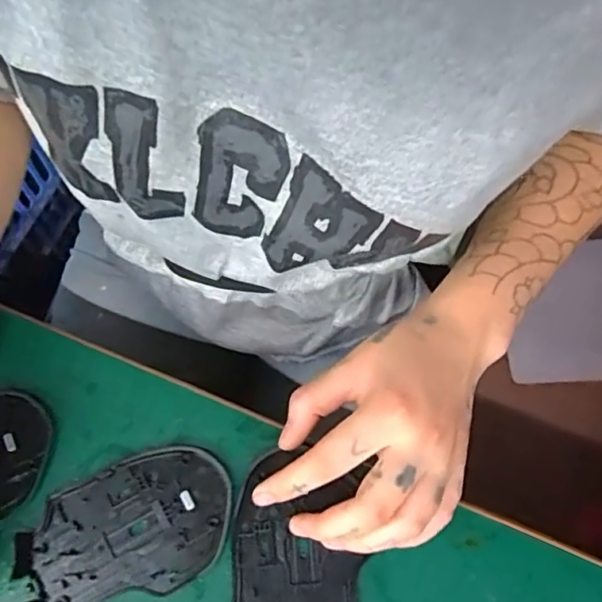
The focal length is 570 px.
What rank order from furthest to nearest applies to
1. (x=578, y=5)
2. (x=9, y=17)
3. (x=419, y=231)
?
1. (x=419, y=231)
2. (x=9, y=17)
3. (x=578, y=5)

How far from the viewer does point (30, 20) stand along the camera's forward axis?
22.3cm

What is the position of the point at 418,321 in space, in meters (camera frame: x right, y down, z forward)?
(0.064, 0.013, 0.319)

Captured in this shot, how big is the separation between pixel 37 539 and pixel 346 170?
24.6 centimetres

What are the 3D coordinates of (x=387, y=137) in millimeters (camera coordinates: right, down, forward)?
(33, -62, 236)

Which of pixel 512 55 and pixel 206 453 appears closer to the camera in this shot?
pixel 512 55

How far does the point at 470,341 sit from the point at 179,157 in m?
0.179

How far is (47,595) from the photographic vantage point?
0.276 metres

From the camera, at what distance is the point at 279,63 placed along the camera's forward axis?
0.213 meters

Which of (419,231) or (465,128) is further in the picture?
(419,231)

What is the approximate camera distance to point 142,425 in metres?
0.321

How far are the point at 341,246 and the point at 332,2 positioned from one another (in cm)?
10.7

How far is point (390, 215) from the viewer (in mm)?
259

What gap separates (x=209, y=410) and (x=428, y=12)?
22.4cm

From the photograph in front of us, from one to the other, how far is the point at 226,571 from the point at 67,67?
0.246 m

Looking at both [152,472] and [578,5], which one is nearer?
[578,5]

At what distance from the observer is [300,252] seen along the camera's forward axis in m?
0.292

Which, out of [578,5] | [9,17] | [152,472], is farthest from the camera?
[152,472]

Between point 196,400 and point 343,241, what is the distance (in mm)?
131

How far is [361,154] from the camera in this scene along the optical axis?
0.239m

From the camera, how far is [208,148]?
26.0cm

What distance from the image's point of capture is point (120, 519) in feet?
0.966

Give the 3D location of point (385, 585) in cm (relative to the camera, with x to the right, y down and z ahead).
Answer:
(4.4, 15.1, 28.7)
